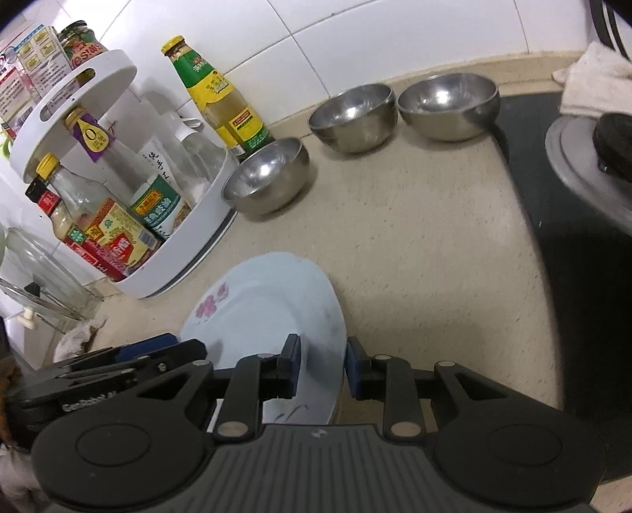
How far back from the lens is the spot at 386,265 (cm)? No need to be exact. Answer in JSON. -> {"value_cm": 22}
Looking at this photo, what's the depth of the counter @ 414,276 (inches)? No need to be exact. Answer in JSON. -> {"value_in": 8}
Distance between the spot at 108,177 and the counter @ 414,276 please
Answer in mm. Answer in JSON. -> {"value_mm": 362}
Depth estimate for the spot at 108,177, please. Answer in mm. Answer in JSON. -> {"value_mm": 284}
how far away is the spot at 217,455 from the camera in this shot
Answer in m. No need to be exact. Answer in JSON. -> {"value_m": 0.05}
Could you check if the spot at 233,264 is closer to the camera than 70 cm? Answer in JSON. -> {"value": true}
